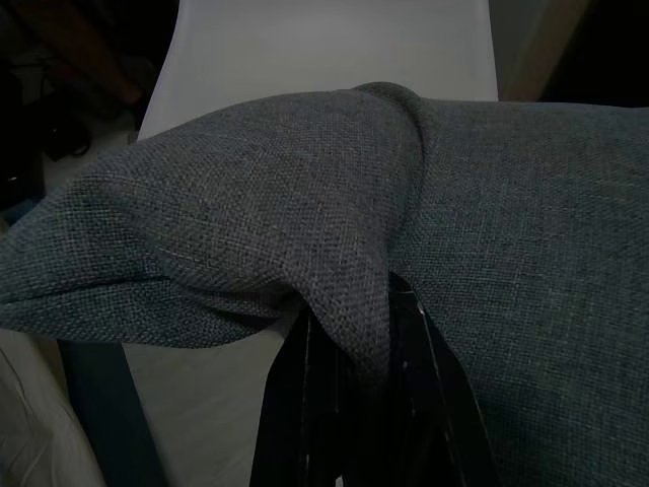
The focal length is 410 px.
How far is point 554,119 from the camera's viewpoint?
141 mm

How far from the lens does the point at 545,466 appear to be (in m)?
0.083

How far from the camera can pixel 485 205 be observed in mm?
116

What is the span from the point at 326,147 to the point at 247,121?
0.073 feet

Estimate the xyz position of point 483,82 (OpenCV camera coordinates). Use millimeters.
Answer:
(220, -228, 588)

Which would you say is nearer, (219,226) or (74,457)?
(219,226)

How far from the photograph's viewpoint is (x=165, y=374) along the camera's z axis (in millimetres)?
838

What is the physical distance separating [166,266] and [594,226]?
10.5 centimetres

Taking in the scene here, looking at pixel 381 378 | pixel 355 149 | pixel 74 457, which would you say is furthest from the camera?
pixel 74 457

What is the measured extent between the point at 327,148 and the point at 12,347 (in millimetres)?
581

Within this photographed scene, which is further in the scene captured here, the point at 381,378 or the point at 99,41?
the point at 99,41

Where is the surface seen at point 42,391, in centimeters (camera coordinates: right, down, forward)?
(-35.5, 18.4, 50.9)

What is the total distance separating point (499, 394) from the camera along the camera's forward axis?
91 millimetres

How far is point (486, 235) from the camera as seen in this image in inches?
4.31

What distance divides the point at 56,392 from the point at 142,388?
313 mm

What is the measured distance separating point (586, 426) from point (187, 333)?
0.087m

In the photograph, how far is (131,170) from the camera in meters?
0.086

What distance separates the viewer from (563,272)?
0.101m

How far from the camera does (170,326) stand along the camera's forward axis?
0.307 ft

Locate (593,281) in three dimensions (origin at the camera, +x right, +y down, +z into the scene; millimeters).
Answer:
(63, 9, 98)

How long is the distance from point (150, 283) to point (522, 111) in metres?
0.134

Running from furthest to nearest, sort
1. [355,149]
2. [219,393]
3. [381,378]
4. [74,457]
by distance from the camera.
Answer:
[219,393] > [74,457] > [355,149] > [381,378]

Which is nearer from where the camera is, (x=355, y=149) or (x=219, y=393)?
(x=355, y=149)
